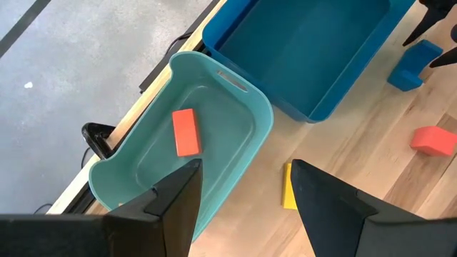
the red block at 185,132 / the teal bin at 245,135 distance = 85 millimetres
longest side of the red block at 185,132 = 60 millimetres
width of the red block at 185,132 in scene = 31 millimetres
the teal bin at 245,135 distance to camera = 327 millimetres
